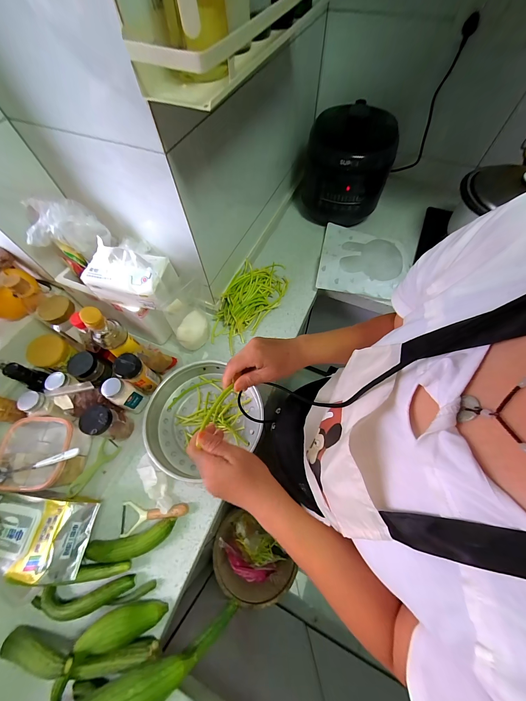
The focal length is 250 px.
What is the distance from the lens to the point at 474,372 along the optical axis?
19.3cm

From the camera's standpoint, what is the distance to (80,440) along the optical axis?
567 mm

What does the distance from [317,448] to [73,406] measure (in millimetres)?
515

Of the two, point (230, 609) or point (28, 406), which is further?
point (28, 406)

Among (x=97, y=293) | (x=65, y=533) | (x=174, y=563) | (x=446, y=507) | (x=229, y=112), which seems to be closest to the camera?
(x=446, y=507)

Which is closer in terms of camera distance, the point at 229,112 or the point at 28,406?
the point at 28,406

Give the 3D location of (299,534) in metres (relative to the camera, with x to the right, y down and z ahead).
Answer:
(0.041, 0.205, 0.280)

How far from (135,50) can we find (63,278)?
1.655 ft

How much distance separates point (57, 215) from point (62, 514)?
1.863ft

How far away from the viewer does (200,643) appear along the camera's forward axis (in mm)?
418

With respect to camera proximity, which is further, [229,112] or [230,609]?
[229,112]

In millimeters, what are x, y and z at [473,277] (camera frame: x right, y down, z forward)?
(182, -63, 217)

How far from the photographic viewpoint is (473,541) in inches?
6.13

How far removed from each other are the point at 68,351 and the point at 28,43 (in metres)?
0.494

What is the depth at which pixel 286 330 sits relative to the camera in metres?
0.723

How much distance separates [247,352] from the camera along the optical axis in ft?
1.170

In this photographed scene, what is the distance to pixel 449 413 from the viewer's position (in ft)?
0.615

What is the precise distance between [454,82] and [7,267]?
4.164ft

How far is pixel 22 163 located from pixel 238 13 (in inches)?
19.83

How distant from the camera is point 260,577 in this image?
0.885m

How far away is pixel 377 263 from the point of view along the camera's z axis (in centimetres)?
76.5

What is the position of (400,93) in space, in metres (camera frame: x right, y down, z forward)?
(0.468, -0.875, 0.855)

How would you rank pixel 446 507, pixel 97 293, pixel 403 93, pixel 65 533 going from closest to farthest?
pixel 446 507 → pixel 65 533 → pixel 97 293 → pixel 403 93
